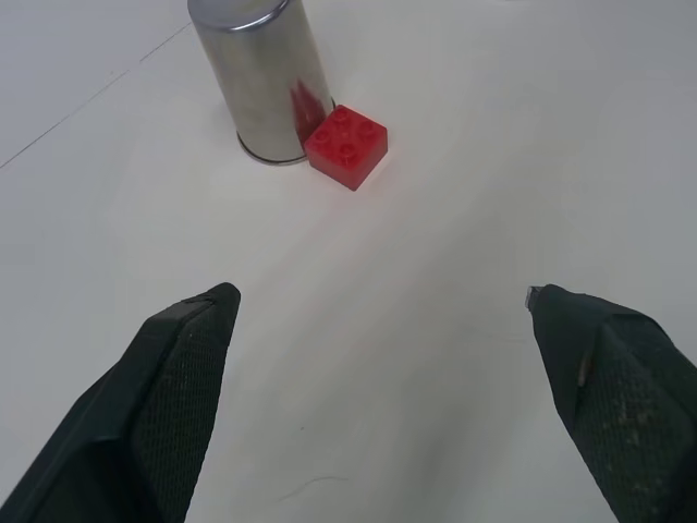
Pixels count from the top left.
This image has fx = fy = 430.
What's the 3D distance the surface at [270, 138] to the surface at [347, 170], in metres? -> About 0.048 m
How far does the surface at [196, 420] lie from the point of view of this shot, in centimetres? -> About 7.6 cm
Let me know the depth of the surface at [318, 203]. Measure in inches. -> About 9.1 in
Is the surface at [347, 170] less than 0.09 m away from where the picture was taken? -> No
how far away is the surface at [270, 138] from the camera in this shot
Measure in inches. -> About 9.0 in
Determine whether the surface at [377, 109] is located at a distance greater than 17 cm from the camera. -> Yes
